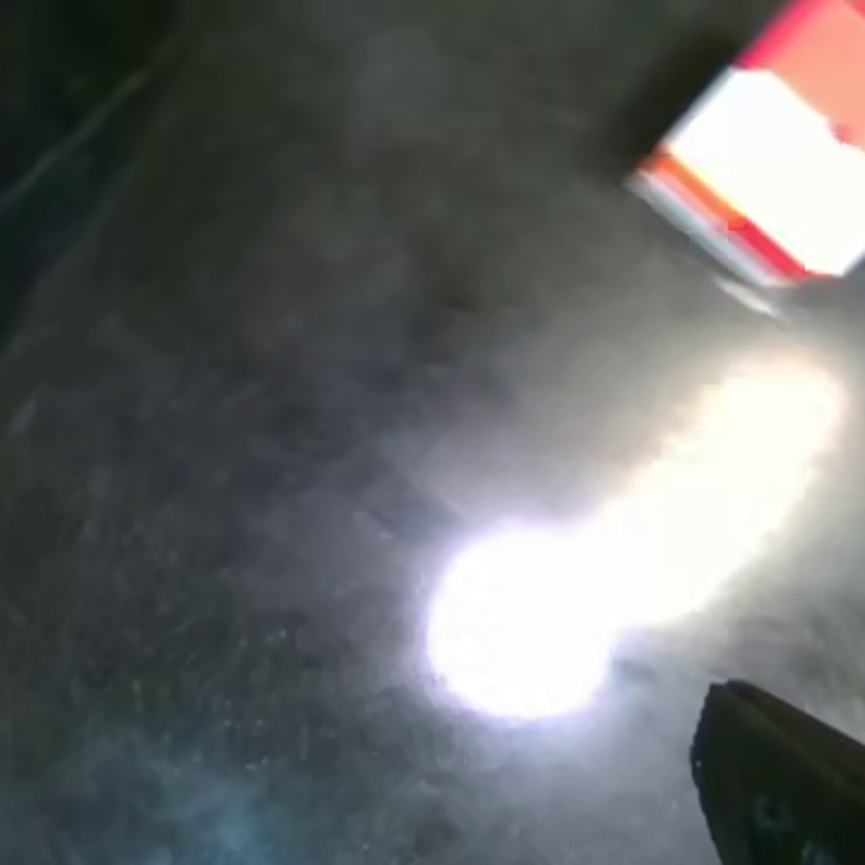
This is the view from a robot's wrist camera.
Input: camera view, up or down, to get the fingers pointed at the red-and-white box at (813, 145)
Output: up
Input: Left or right of the gripper: the red-and-white box?
Output: right
Input: Give me the range from the camera to the red-and-white box. (Unit: cm)
Output: 19.3
